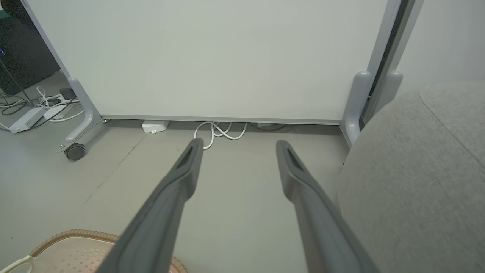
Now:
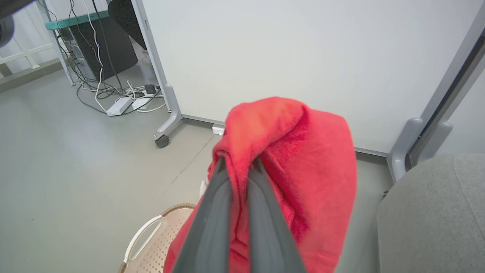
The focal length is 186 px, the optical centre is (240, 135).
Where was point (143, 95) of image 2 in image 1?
[59, 102]
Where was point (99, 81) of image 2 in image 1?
[9, 95]
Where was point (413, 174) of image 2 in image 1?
[371, 127]
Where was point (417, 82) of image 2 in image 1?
[357, 26]
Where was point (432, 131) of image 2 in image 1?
[382, 85]
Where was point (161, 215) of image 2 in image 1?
[30, 255]
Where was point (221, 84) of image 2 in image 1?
[135, 66]
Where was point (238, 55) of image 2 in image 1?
[144, 22]
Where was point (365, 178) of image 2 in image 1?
[321, 152]
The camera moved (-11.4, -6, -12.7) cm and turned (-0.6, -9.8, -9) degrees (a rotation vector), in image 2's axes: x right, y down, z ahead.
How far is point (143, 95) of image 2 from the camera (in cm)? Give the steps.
In image 1: (59, 102)
Lens distortion: too large to triangulate
Depth by eye ≈ 128.1 cm
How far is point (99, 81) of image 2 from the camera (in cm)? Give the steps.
In image 1: (9, 95)
Lens distortion: too large to triangulate
Depth by eye ≈ 157.1 cm
